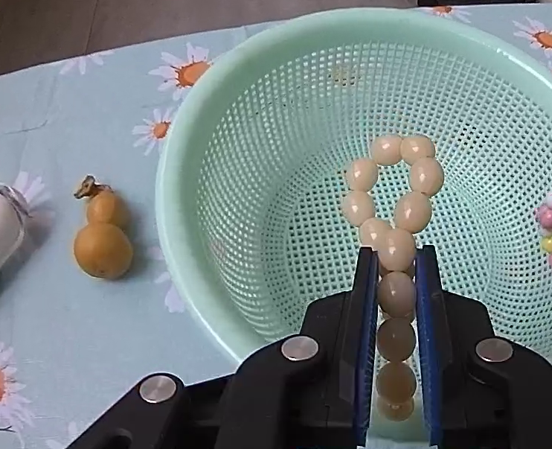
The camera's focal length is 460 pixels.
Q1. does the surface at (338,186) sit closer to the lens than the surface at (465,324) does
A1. no

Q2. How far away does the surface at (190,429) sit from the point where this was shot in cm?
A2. 7.7 centimeters

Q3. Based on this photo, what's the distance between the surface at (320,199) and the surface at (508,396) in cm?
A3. 19.2 centimeters

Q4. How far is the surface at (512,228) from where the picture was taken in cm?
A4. 23.0 centimeters

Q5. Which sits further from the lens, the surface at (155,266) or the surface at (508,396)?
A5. the surface at (155,266)

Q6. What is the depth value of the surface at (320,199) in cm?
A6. 25.2 centimeters

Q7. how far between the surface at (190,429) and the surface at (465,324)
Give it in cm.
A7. 5.9 centimeters

